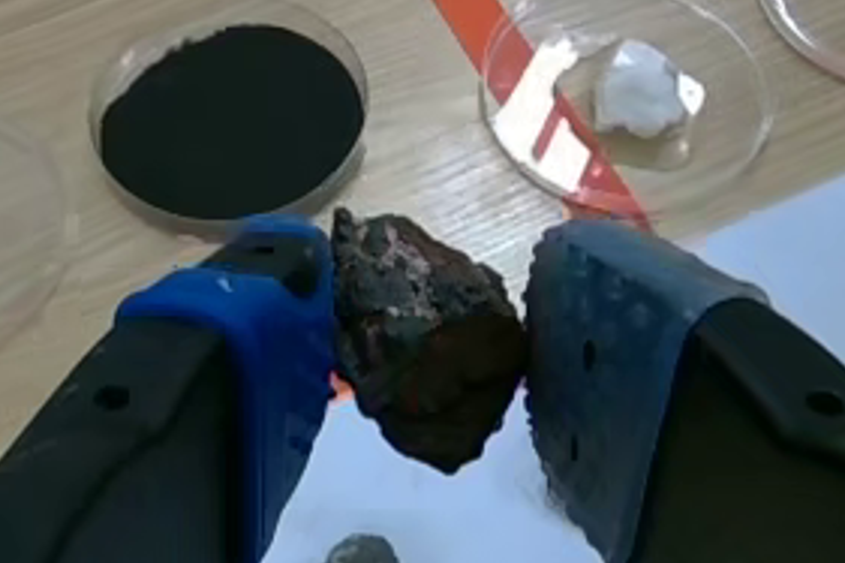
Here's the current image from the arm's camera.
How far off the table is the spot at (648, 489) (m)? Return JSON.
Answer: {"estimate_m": 0.184}
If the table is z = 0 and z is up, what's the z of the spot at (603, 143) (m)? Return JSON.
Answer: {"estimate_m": 0.000}
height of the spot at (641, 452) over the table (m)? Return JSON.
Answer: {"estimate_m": 0.187}
